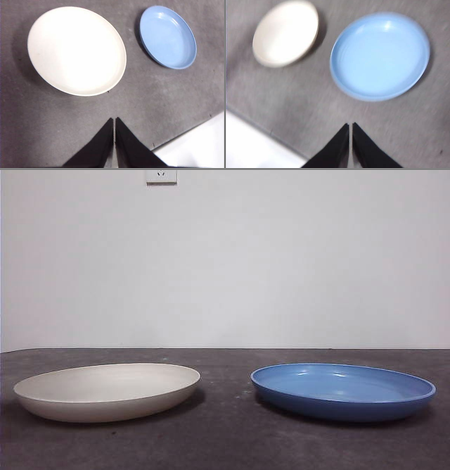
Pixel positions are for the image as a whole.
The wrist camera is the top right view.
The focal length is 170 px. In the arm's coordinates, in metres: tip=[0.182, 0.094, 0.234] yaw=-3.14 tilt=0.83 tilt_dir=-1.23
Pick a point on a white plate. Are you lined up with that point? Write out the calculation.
White plate: pixel (285, 32)
Going straight down, the gripper lands at: (389, 148)
Offset right in the image: about -0.253 m
Offset up in the image: about 0.299 m
Image right, in the arm's axes = (cos(yaw), sin(yaw)) = (cos(-3.14), sin(-3.14)) = (-1.000, -0.002)
Image up, in the arm's axes = (-sin(yaw), cos(yaw)) = (0.002, -1.000)
Move = offset right * image right + offset up * image up = -0.253 * (-1.000, -0.002) + 0.299 * (0.002, -1.000) = (0.254, -0.298) m
Target = tip + move = (0.182, 0.094) + (0.254, -0.298) = (0.436, -0.204) m
Length of the move = sqrt(0.254^2 + (-0.298)^2) = 0.392 m
Lined up (within 0.02 m)? 0.392 >= 0.02, so no
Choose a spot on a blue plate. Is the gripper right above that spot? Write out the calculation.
Blue plate: pixel (380, 56)
Going straight down, the gripper lands at: (389, 148)
Offset right in the image: about -0.002 m
Offset up in the image: about 0.185 m
Image right, in the arm's axes = (cos(yaw), sin(yaw)) = (cos(-3.14), sin(-3.14)) = (-1.000, -0.002)
Image up, in the arm's axes = (-sin(yaw), cos(yaw)) = (0.002, -1.000)
Move = offset right * image right + offset up * image up = -0.002 * (-1.000, -0.002) + 0.185 * (0.002, -1.000) = (0.002, -0.185) m
Target = tip + move = (0.182, 0.094) + (0.002, -0.185) = (0.184, -0.091) m
Length of the move = sqrt(0.002^2 + (-0.185)^2) = 0.185 m
Lined up (within 0.02 m)? 0.185 >= 0.02, so no
